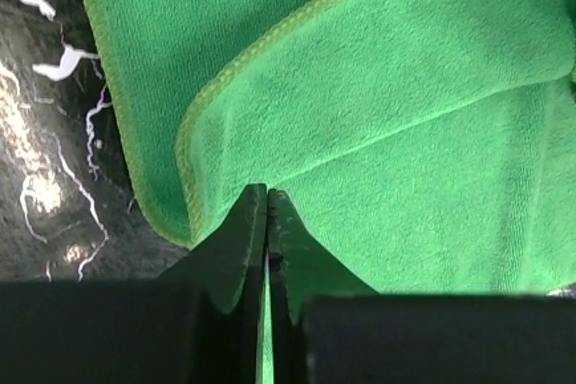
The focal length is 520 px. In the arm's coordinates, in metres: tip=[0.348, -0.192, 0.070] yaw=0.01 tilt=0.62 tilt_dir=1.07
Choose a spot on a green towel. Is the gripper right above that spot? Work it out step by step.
Green towel: pixel (351, 8)
Spot straight below the gripper: (230, 150)
Offset right in the image ≈ 0.044 m
Offset up in the image ≈ 0.050 m
Image right, in the arm's axes = (cos(yaw), sin(yaw)) = (cos(0.01), sin(0.01)) = (1.000, 0.010)
Image up, in the arm's axes = (-sin(yaw), cos(yaw)) = (-0.010, 1.000)
Move = offset right * image right + offset up * image up = 0.044 * (1.000, 0.010) + 0.050 * (-0.010, 1.000) = (0.043, 0.050) m
Target = tip + move = (0.348, -0.192) + (0.043, 0.050) = (0.391, -0.142) m
Length of the move = sqrt(0.043^2 + 0.050^2) = 0.066 m
Lined up (within 0.02 m)? 0.066 >= 0.02, so no
